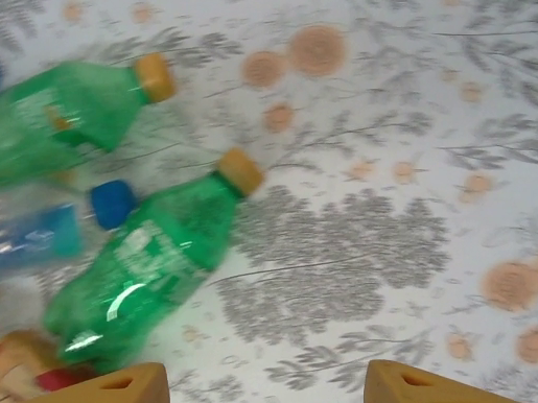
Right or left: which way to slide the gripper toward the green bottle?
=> Left.
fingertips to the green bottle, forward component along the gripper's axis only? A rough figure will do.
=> 13 centimeters.
